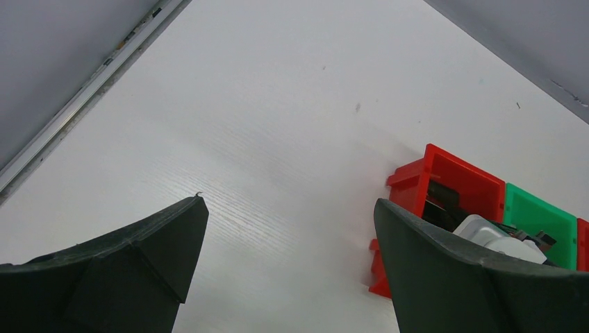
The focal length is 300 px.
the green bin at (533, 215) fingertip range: 41 cm
